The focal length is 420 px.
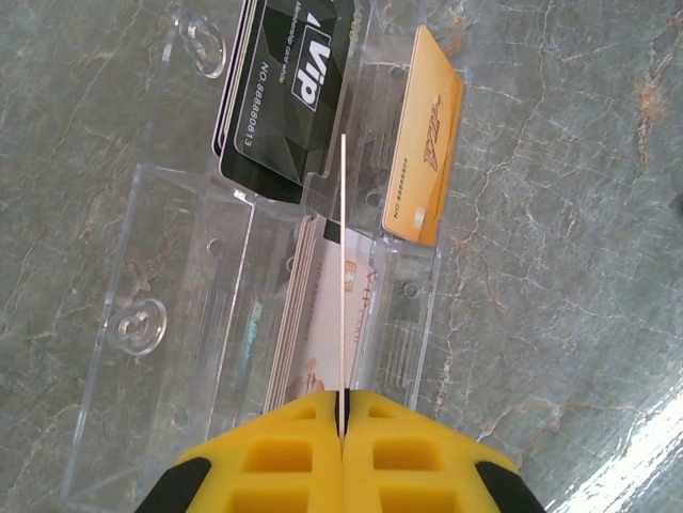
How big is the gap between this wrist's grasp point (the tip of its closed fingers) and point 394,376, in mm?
116

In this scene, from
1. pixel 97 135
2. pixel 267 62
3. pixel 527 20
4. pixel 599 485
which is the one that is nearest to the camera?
pixel 267 62

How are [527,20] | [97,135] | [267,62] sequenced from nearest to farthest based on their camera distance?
[267,62] → [527,20] → [97,135]

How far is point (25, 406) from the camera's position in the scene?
0.227 metres

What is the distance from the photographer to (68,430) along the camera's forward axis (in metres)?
0.222

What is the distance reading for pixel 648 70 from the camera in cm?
20.5

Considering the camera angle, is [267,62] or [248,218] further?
[248,218]

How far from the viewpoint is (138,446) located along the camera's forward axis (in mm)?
217

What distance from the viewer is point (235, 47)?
0.414 ft

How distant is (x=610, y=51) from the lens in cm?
20.8

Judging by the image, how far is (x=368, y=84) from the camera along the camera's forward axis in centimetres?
22.2

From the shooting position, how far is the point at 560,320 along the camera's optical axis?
198 mm

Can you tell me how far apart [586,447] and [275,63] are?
0.209 meters

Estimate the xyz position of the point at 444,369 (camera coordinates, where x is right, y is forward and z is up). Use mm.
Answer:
(52, 202, -54)

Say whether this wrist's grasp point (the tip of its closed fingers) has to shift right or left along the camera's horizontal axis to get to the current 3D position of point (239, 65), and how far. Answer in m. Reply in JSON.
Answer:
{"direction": "left", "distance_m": 0.030}

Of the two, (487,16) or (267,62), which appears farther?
(487,16)

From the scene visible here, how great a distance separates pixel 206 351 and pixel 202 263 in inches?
1.81

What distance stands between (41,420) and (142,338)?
0.072 metres

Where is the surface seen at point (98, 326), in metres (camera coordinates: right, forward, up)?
(-0.129, 0.226, -0.037)

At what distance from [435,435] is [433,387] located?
0.139 meters

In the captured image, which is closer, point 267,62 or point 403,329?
point 267,62

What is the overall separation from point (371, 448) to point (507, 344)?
0.152 m

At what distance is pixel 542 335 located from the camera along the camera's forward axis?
198mm

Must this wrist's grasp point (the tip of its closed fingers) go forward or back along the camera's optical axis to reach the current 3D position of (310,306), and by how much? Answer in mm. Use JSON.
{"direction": "forward", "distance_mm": 49}

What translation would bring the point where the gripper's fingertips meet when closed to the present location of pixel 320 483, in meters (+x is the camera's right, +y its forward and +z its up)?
(-0.003, -0.036, 0.004)

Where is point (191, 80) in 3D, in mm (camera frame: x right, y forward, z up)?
(-82, 235, 99)

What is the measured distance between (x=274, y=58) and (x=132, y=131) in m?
0.140
